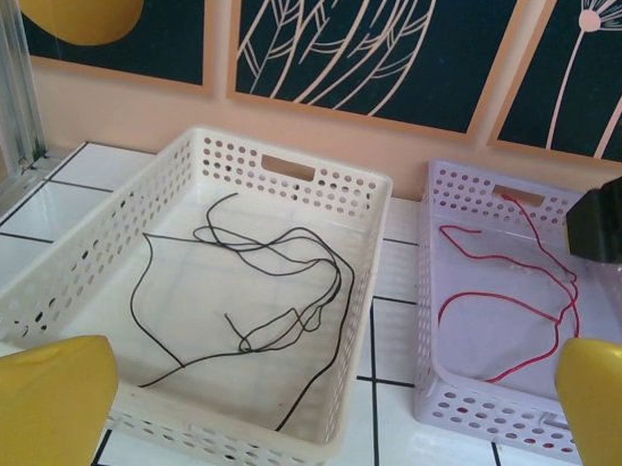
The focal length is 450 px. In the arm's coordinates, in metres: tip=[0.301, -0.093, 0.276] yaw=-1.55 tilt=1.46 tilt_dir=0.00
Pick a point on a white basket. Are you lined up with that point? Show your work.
White basket: pixel (42, 301)
Going straight down, the gripper lands: below the image
Gap right in the image ≈ -0.186 m
Gap up in the image ≈ 0.186 m
Image right, in the arm's axes = (cos(yaw), sin(yaw)) = (cos(-1.55), sin(-1.55)) = (0.021, -1.000)
Image up, in the arm's axes = (-sin(yaw), cos(yaw)) = (1.000, 0.021)
Move = gap right · image right + gap up · image up = -0.186 · (0.021, -1.000) + 0.186 · (1.000, 0.021) = (0.182, 0.190) m
Target = tip + move = (0.301, -0.093) + (0.182, 0.190) = (0.483, 0.097) m
Length of the move = √(0.182² + 0.190²) = 0.263 m
Lined up (within 0.02 m)? 0.263 ≥ 0.02, so no
